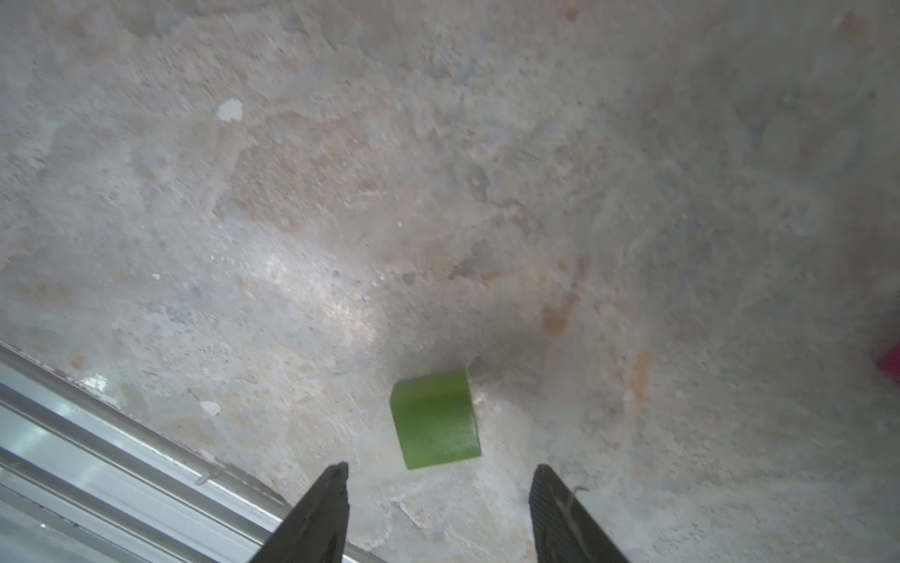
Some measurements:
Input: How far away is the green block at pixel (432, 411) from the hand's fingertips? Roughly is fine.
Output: Approx. 1 inch
